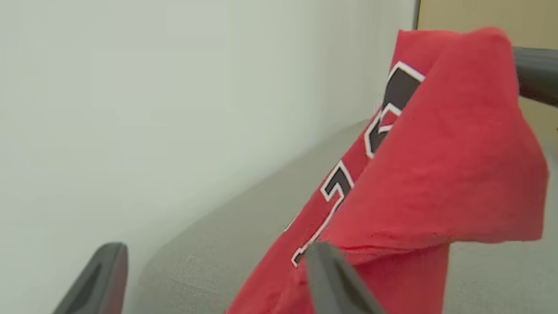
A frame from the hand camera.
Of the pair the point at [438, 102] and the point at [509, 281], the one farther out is the point at [509, 281].
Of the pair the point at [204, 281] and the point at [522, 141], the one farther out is the point at [204, 281].
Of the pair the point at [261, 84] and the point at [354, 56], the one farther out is the point at [354, 56].
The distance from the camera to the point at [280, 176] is 33.3 inches.
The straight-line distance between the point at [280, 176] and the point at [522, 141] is 26.0 inches.
